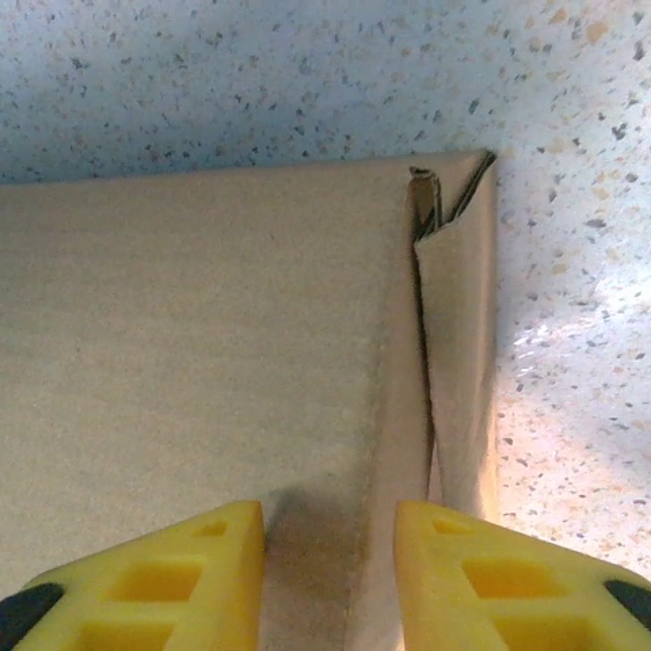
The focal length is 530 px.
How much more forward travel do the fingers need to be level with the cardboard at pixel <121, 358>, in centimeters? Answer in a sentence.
The remaining forward travel before the fingers are even with the cardboard at pixel <121, 358> is 3.7 cm.

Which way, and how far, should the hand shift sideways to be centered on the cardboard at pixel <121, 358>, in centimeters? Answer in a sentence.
In the left-right direction, the cardboard at pixel <121, 358> is displaced from the claw by 4.7 cm to the left.

